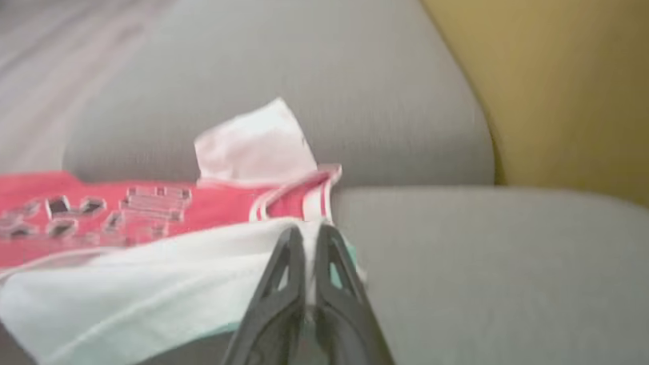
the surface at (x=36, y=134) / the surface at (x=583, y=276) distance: 139.5 cm.
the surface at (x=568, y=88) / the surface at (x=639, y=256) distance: 18.8 cm.
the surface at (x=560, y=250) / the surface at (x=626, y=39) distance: 20.5 cm.
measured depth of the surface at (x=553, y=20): 41.6 cm.
